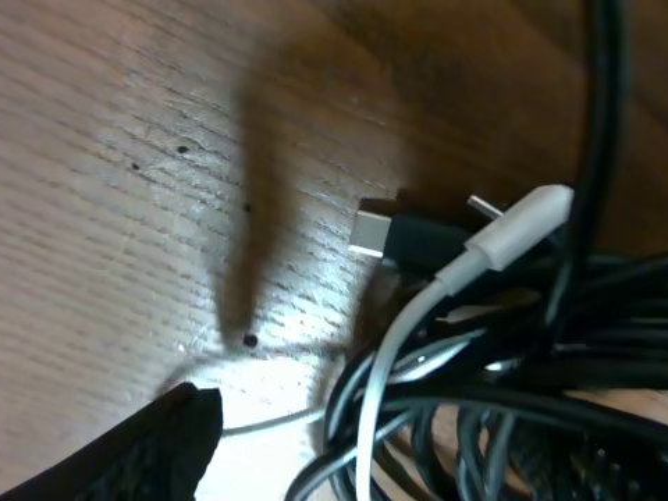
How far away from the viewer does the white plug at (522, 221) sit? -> roughly 73mm
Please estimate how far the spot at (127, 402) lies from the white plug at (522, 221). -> roughly 105mm
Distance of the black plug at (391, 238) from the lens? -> roughly 91mm
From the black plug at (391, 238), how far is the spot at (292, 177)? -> roughly 23mm
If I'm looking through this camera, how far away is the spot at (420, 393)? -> roughly 81mm
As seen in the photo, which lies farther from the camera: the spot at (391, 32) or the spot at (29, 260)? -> the spot at (29, 260)
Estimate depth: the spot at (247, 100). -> roughly 84mm
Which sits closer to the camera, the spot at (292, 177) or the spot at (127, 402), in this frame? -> the spot at (292, 177)
